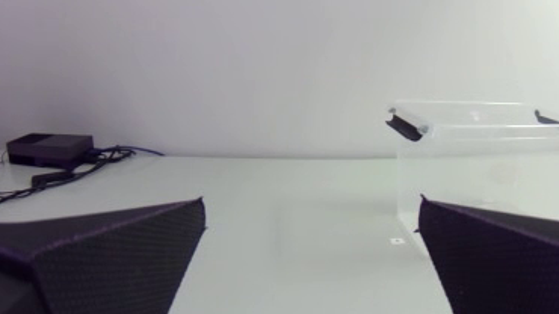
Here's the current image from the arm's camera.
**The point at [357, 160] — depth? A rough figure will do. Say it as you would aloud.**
seventy-nine centimetres

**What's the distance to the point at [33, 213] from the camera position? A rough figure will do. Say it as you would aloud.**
forty-nine centimetres

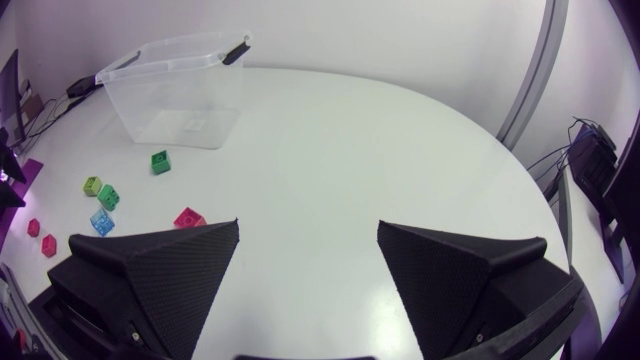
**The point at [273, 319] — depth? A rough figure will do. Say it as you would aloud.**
twenty centimetres

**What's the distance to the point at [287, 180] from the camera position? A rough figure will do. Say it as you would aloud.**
thirty-five centimetres

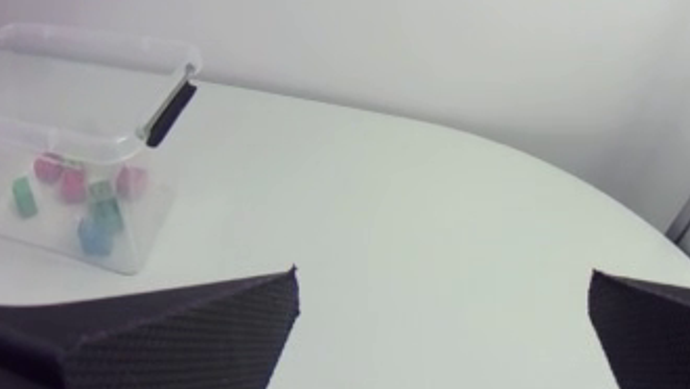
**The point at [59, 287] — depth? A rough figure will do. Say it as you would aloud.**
forty-two centimetres

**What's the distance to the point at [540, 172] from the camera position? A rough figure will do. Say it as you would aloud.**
seventy-one centimetres

